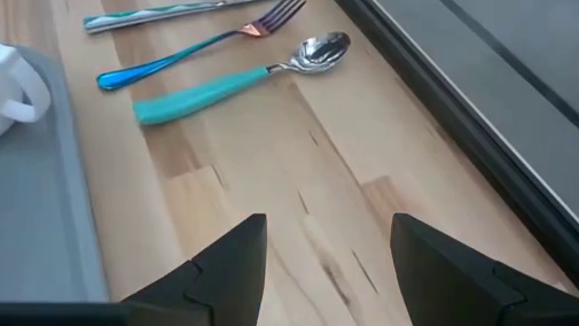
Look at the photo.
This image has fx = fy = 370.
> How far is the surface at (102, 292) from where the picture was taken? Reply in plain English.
The scene depth at the surface at (102, 292) is 20.1 centimeters.
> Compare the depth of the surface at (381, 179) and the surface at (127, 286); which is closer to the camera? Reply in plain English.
Of the surface at (127, 286) and the surface at (381, 179), the one nearer the lens is the surface at (127, 286).
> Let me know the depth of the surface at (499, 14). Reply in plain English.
Along the camera's viewing axis, the surface at (499, 14) is 199.7 centimeters out.
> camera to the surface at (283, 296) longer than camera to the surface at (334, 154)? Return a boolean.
false
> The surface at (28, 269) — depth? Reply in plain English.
By my estimate, the surface at (28, 269) is 21.8 centimeters from the camera.
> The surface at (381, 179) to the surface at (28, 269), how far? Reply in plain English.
distance from the surface at (381, 179) to the surface at (28, 269) is roughly 23.5 centimeters
